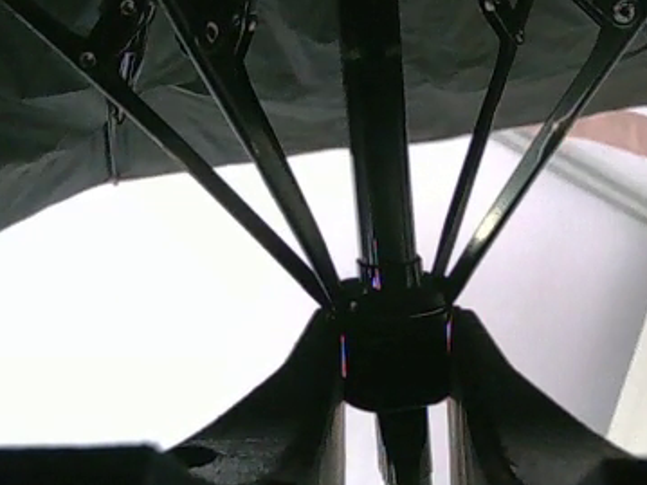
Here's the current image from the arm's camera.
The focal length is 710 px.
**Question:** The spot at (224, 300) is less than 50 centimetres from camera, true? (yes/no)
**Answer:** no

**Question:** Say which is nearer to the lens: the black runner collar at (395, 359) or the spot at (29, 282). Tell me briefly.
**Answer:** Should be the black runner collar at (395, 359).

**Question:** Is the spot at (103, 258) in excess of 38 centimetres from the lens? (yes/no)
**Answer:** yes

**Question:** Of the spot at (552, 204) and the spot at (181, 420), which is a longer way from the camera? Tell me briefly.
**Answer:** the spot at (552, 204)

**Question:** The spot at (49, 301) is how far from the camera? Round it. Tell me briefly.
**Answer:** Looks like 73 centimetres.

